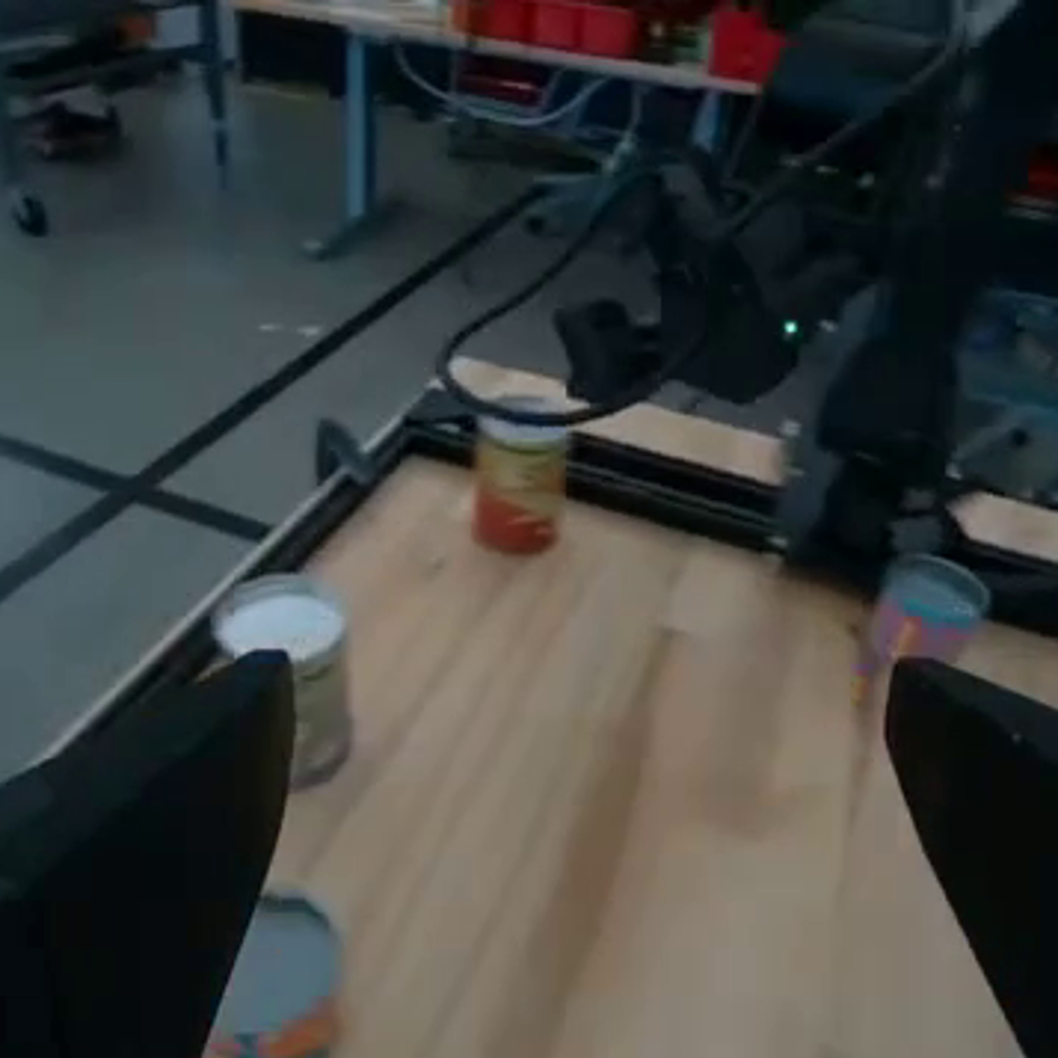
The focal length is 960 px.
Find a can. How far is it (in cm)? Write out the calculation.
Pixel: (277, 611)
Edge pixels: (256, 582), (345, 752)
Size in pixels = sqrt((345 - 256)^2 + (752 - 582)^2) = 192 px
True size ≈ 10.7 cm
Distance = focal length * true size / size in pixels = 960 * 10.7 / 192 = 53.5 cm
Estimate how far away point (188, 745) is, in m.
0.080
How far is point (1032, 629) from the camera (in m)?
0.702
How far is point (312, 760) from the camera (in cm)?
52.1
